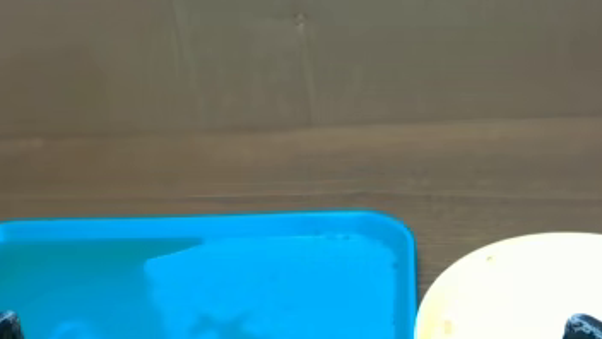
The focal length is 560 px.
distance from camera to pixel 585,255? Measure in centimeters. Roughly 34.8 centimeters.
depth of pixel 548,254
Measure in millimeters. Roughly 354 millimeters.
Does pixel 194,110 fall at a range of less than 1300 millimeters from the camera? Yes.
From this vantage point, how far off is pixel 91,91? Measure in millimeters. Roughly 718 millimeters.
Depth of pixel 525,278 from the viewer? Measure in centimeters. Roughly 35.5 centimeters.
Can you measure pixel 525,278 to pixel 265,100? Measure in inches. Roughly 15.4 inches.
